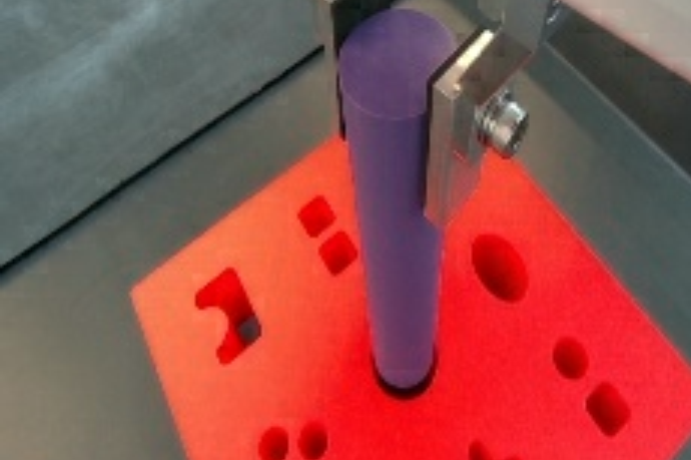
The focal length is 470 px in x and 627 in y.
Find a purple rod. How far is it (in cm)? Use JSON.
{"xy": [389, 64], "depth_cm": 12.3}
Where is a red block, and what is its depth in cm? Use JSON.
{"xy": [554, 395], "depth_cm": 23.9}
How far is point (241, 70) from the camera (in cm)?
39.1
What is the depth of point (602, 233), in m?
0.331
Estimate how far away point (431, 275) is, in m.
0.172
